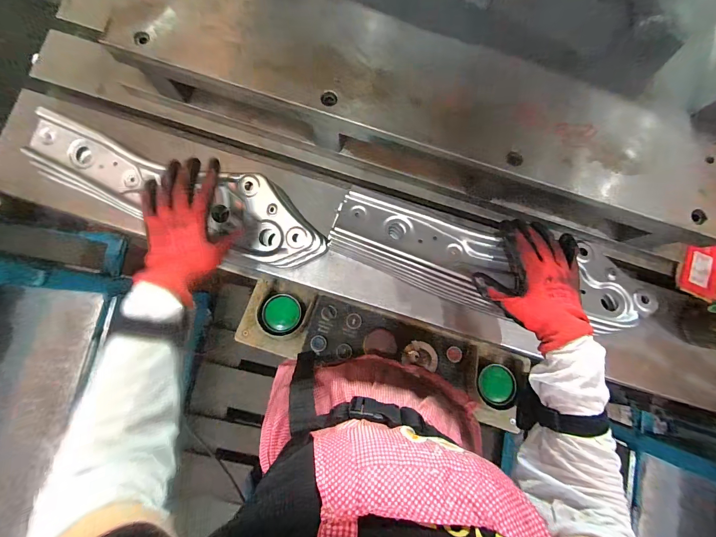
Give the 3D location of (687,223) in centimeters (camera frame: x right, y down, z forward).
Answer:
(42.7, -5.8, 43.3)

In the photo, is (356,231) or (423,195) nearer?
(356,231)

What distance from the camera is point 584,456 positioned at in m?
0.358

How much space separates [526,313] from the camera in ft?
1.295

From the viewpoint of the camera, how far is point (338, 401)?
16.48 inches

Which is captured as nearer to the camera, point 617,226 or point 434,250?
point 434,250

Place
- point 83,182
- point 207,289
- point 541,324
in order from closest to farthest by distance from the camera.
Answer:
point 541,324
point 83,182
point 207,289

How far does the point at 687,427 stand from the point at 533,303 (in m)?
0.658

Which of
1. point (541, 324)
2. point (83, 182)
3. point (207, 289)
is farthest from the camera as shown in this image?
point (207, 289)

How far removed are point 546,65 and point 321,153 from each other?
1.043 ft

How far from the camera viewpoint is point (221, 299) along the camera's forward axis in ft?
4.524

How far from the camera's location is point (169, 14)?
423 mm

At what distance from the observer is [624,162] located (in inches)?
17.04

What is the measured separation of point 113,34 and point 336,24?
0.280 meters

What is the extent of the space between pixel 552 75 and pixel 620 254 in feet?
1.088

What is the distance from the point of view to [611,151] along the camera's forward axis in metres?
0.433

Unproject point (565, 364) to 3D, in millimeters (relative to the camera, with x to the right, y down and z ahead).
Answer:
(228, 106, 368)

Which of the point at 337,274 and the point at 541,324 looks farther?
the point at 337,274

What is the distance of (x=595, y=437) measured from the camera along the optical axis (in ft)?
1.188

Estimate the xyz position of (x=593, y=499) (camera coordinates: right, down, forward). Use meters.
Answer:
(0.240, 0.235, 0.340)

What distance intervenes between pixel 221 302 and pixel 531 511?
1.323 m

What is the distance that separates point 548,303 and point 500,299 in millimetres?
51

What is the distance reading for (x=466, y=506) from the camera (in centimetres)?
23.7
